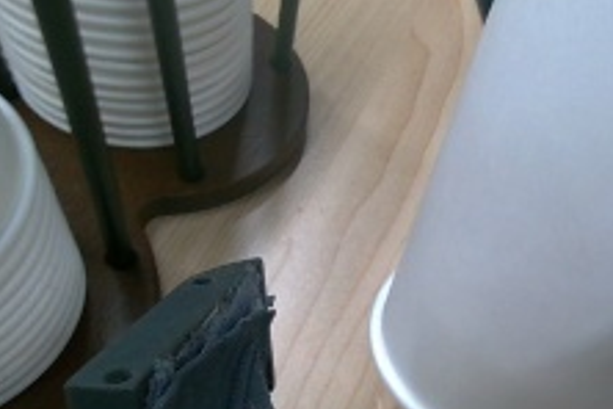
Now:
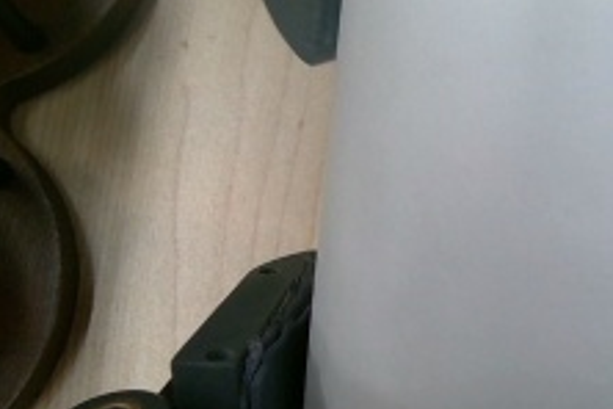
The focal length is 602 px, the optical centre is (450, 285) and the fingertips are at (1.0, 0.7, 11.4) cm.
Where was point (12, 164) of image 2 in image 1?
[138, 255]
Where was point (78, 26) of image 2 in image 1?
[230, 175]
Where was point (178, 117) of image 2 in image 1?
[277, 259]
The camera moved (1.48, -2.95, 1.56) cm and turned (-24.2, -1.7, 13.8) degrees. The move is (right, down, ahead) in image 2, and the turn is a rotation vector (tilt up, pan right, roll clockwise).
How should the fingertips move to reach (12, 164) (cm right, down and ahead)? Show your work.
Match in image 1: (138, 255)
Lens distortion: small
Without the rotation = (138, 255) rotated by (24.2, 1.7, -13.8) degrees = (104, 68)
Disparity in y = 68 - 164 = -96 px
Pixels from centre = 68 - 285 = -217 px
Depth = (focal length · move down - pixels from centre · move ahead) / disparity = (602 · (-2.95) - (-217) · 1.56) / (-96) = (-1775.9 - (-338.52)) / (-96) = -1437.38 / (-96) = 15.0 cm
Right of the camera ≈ -11.1 cm
Down from the camera ≈ -3.0 cm
Offset = (right, down, depth) - fingertips = (-11.1, -3.0, 15.0) - (1.0, 0.7, 11.4) = (-12.1, -3.7, 3.6) cm
Would closing now pinch that exact spot? no
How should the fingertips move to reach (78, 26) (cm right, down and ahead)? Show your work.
Match in image 1: (230, 175)
Lens distortion: small
Without the rotation = (230, 175) rotated by (24.2, 1.7, -13.8) degrees = (159, -54)
Disparity in x = 159 - 78 = 81 px
Pixels from centre = 159 - 450 = -291 px
Depth = (focal length · move right - pixels from centre · move ahead) / disparity = (602 · 1.48 - (-291) · 1.56) / 81 = (890.96 - (-453.96)) / 81 = 1344.92 / 81 = 16.6 cm
Right of the camera = (x - centre x) · depth / focal length = (78 - 450) · 16.6 / 602 = -10.3 cm
Down from the camera = (y - centre y) · depth / focal length = (26 - 285) · 16.6 / 602 = -7.1 cm
Offset = (right, down, depth) - fingertips = (-10.3, -7.1, 16.6) - (1.0, 0.7, 11.4) = (-11.3, -7.8, 5.2) cm
Would closing now pinch that exact spot? no
